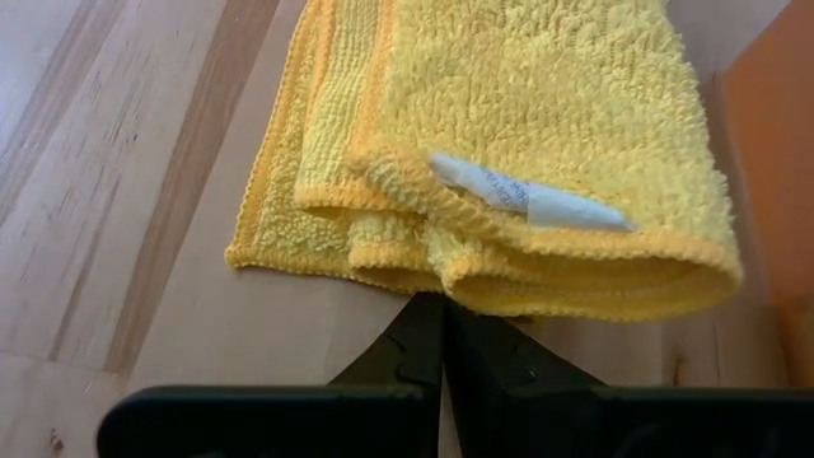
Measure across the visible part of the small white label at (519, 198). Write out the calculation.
Real size ≈ 3.3 cm
Opposite edges: (434, 171), (620, 230)
Size in pixels = √((620 − 434)² + (230 − 171)²) = 195 px
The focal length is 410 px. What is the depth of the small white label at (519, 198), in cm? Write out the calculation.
Depth = focal length × real size / size in pixels = 410 × 3.3 / 195 = 6.9 cm
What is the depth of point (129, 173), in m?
0.096
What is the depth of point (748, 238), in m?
0.113
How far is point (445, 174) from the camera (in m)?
0.073
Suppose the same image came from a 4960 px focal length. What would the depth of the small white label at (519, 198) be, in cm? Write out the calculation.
Depth = focal length × real size / size in pixels = 4960 × 3.3 / 195 = 83.9 cm
